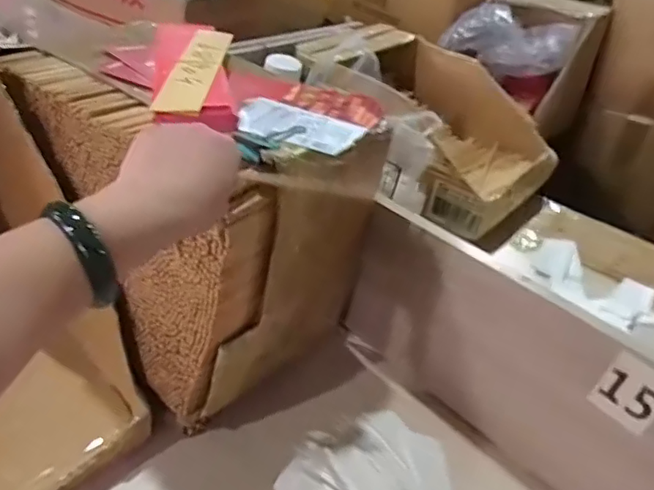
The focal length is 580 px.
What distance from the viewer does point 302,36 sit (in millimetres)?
1152

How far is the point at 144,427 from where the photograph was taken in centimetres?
58.0

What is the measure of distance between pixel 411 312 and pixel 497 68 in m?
0.96

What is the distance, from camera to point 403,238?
0.68 m

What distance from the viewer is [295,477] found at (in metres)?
0.58

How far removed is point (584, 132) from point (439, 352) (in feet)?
3.74

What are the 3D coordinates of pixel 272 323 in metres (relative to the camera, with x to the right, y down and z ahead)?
(-0.058, 0.080, 0.603)

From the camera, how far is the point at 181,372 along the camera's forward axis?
0.58m

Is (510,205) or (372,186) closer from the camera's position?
(372,186)

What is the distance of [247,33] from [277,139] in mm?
649

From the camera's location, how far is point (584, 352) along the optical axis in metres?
0.69

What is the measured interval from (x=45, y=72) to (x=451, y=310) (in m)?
0.56

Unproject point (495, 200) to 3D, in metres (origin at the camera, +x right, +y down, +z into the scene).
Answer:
(0.265, -0.074, 0.963)

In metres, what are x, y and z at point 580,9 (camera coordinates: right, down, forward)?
(0.579, -0.546, 1.373)

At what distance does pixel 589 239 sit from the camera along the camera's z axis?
1.07 meters

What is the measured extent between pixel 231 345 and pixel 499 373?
0.33 meters

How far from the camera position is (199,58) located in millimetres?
647

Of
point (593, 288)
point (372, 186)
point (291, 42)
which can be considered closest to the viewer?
point (372, 186)

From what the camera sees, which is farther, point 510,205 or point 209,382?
point 510,205

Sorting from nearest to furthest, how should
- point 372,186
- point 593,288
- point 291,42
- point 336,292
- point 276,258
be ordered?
1. point 276,258
2. point 372,186
3. point 336,292
4. point 593,288
5. point 291,42

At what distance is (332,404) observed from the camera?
2.377 feet

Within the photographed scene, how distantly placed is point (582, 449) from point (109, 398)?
535 millimetres
